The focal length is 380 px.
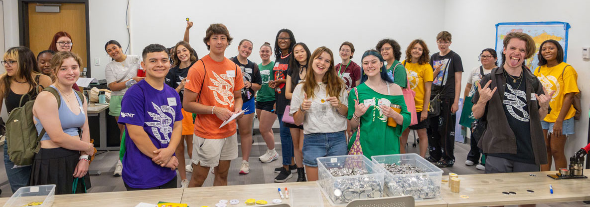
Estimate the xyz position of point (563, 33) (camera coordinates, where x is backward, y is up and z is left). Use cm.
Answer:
(-398, 73, -281)

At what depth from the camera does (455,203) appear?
5.91 feet

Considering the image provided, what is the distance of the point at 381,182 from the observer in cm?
185

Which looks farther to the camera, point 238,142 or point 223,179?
point 238,142

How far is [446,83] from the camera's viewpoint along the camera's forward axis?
4.42 m

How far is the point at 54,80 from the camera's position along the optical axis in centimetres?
273

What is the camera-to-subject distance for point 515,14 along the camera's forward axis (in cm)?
483

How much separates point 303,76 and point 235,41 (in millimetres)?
3510

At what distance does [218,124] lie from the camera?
270 cm

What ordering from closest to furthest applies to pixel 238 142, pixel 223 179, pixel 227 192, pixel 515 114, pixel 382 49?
pixel 227 192, pixel 515 114, pixel 223 179, pixel 382 49, pixel 238 142

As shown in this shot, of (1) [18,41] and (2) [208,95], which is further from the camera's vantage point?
(1) [18,41]

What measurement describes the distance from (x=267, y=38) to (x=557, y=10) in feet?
13.5

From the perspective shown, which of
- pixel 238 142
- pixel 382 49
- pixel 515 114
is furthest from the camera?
pixel 238 142

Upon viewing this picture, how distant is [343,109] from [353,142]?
9.1 inches

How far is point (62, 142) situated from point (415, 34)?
20.0 ft

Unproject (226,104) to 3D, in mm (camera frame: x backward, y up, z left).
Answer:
(-2722, -11, 491)

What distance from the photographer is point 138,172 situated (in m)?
2.08

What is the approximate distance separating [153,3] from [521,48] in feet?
18.4

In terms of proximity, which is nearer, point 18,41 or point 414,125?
point 414,125

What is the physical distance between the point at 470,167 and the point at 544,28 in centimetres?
176

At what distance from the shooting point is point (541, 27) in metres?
4.32

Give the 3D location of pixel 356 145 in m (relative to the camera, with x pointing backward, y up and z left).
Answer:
(-2.47, -0.27, -0.40)

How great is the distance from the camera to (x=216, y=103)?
2.67m
